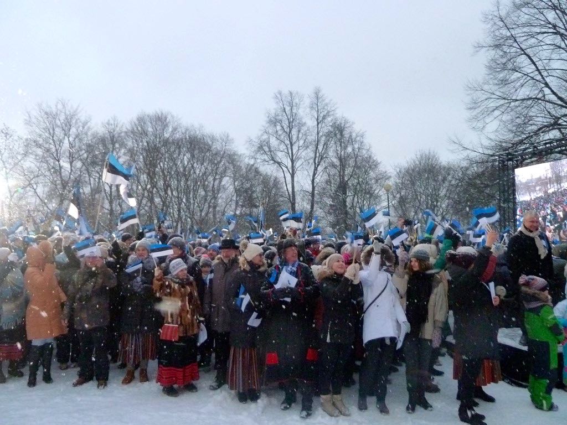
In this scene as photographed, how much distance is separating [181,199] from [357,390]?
33.7 metres

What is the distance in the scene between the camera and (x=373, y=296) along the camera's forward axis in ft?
16.9

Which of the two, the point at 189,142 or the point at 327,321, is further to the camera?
the point at 189,142

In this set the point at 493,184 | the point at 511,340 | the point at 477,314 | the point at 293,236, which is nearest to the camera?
the point at 477,314

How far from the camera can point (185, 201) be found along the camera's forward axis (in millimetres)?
38500

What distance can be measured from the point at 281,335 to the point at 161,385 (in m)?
1.99

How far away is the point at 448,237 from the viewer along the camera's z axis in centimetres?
650

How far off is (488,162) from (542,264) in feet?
43.0

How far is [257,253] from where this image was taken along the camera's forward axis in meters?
5.33

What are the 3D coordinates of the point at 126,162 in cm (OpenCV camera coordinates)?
(-1291, -412, 3547)

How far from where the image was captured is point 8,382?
6328 millimetres

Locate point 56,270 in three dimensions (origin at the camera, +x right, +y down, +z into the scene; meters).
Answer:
(-3.50, 0.89, 6.64)

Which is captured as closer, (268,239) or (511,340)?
(511,340)

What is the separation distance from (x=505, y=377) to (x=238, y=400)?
383cm

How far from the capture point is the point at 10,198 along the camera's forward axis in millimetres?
25266

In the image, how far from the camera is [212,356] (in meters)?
7.87

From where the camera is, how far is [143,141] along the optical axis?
36.4 metres

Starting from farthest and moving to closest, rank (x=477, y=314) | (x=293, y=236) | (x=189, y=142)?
1. (x=189, y=142)
2. (x=293, y=236)
3. (x=477, y=314)

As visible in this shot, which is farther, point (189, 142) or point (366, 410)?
point (189, 142)

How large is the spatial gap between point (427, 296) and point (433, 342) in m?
0.58

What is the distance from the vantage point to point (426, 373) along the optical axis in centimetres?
562

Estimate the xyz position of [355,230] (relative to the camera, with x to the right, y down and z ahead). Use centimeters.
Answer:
(489, 123, 2939)

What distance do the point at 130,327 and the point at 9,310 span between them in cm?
187
